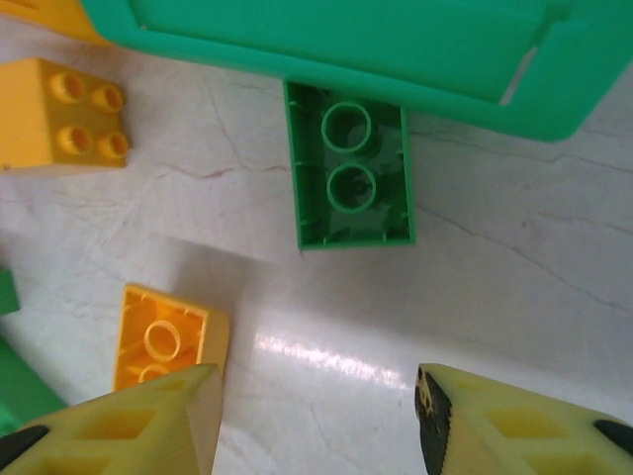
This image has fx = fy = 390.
the green bin near (247, 49) range from camera ... 0.10 m
less depth (the point at (554, 278) vs the point at (366, 442)) ... the point at (554, 278)
the bench near (514, 287) depth from viewpoint ... 0.12 m
estimated depth of the point at (469, 324) ... 0.12 m
viewer distance to the point at (457, 335) ... 0.12 m
the point at (197, 387) depth value ... 0.08 m
the point at (197, 387) / the point at (457, 335) distance ... 0.08 m
